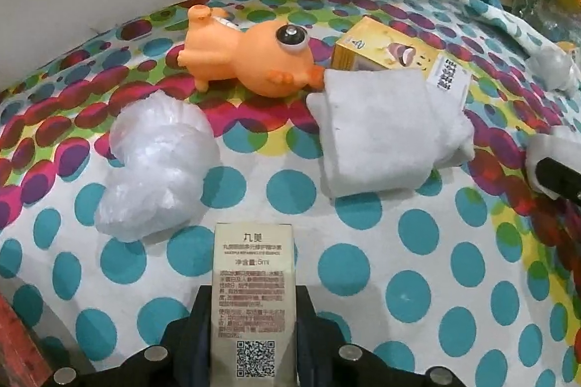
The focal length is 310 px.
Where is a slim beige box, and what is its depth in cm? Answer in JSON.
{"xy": [253, 311], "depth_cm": 9.7}
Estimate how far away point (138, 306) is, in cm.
12.8
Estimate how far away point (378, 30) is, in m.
0.164
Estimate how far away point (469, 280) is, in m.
0.128
